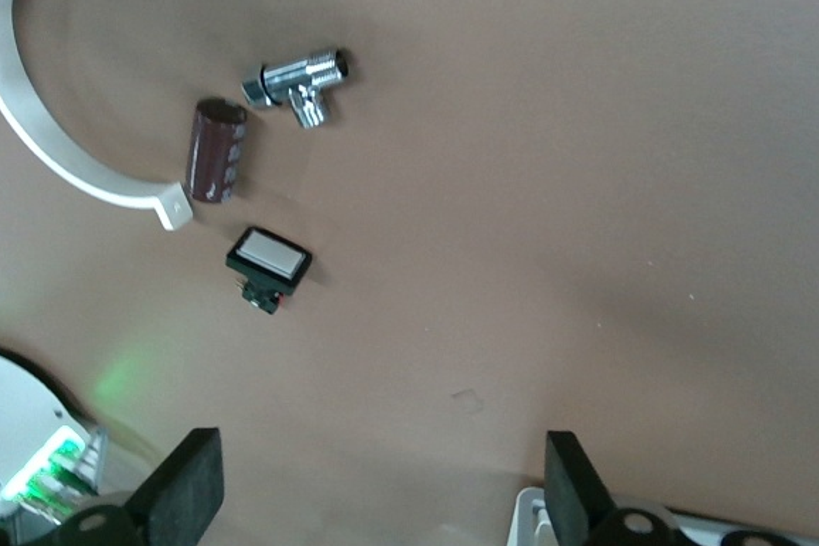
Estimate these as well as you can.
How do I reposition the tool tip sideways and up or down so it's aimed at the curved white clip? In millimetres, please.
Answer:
Left 243 millimetres, up 134 millimetres
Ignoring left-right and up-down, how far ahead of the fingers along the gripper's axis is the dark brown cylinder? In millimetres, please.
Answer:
175 millimetres
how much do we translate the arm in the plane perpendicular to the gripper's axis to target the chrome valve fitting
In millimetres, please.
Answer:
Left 54 millimetres, up 142 millimetres
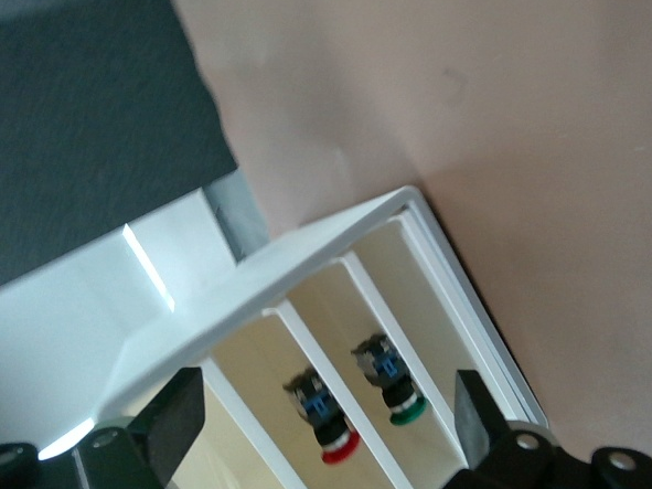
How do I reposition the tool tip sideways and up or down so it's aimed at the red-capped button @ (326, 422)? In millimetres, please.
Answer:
Left 16 millimetres, down 120 millimetres
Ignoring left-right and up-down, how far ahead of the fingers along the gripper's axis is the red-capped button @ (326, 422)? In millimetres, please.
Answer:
193 millimetres
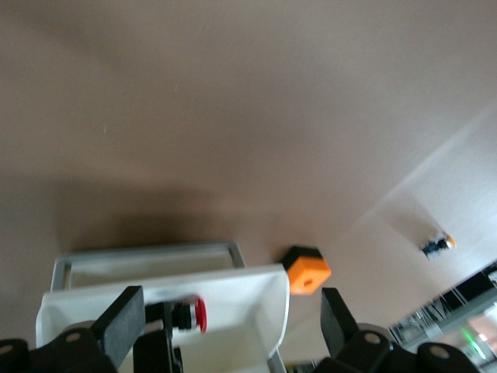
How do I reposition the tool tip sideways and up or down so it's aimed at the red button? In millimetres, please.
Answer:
Left 48 millimetres, down 98 millimetres
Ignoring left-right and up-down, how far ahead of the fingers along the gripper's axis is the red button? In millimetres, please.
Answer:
176 millimetres
